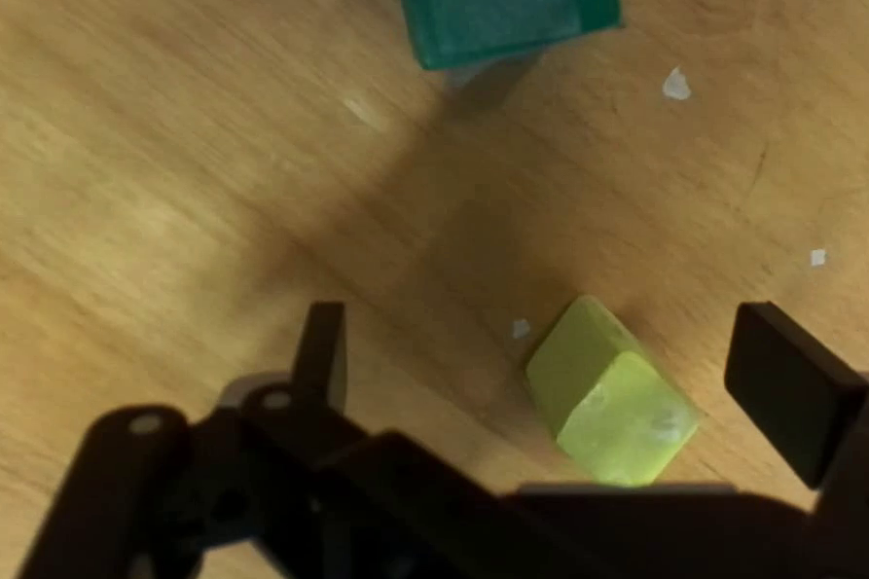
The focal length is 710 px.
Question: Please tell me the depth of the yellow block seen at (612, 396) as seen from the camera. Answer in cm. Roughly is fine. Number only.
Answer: 16

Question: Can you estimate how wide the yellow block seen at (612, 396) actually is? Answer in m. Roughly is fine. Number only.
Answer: 0.03

